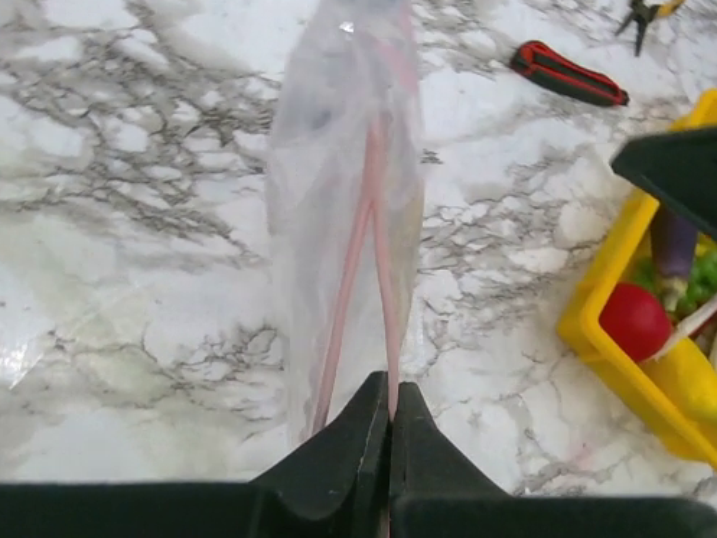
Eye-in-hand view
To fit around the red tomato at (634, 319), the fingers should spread 64 millimetres.
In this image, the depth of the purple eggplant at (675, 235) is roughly 563 millimetres.
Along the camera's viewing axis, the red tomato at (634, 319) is 504 millimetres out.
